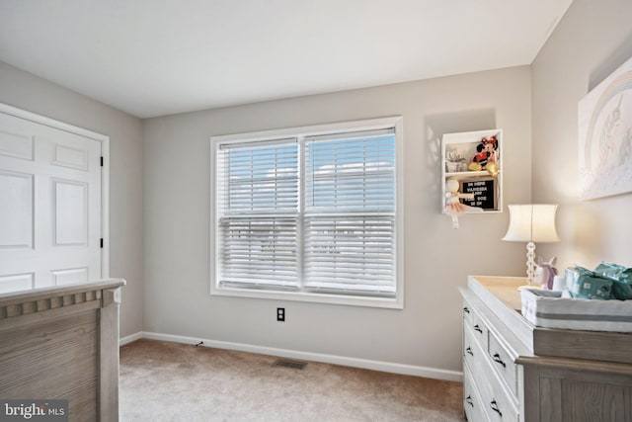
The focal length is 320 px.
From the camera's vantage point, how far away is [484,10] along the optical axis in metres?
1.94

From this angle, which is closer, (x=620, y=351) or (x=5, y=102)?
(x=620, y=351)

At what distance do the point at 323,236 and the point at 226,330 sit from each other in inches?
57.5

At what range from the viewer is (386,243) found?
2.94 m

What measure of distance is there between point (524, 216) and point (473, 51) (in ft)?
4.26

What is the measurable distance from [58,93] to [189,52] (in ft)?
4.91

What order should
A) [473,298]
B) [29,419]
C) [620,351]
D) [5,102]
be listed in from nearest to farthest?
[620,351]
[29,419]
[473,298]
[5,102]

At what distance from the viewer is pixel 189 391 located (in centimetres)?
249

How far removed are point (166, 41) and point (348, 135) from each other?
164 cm

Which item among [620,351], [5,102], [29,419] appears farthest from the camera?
[5,102]

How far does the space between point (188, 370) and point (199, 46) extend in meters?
2.67

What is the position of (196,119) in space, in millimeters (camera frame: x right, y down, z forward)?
(-1343, -1028, 3613)

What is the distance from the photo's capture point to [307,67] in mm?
2627

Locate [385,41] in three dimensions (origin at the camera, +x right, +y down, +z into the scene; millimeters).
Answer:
(486, -1185, 2252)

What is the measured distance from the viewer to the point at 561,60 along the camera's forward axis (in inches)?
79.4

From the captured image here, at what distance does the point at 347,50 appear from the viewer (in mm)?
2373

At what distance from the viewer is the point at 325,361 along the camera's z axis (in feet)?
9.91

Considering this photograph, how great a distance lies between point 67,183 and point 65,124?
0.54 meters

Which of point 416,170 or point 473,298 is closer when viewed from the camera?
point 473,298

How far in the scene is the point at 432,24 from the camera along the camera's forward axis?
2.07 metres

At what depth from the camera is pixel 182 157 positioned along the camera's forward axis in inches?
144

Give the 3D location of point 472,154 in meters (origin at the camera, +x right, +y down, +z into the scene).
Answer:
(1.28, -0.46, 2.63)

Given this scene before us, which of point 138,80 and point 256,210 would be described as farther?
point 256,210
